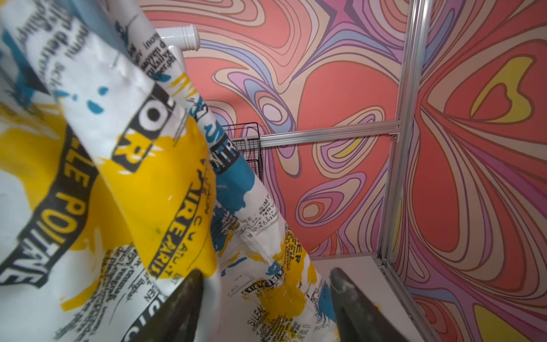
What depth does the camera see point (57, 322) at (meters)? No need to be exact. 0.09 m
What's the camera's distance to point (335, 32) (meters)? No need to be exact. 0.51 m
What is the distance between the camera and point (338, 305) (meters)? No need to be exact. 0.09 m
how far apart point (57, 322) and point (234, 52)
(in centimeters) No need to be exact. 59 cm
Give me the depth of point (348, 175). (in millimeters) 646 mm
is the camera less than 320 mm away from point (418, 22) no
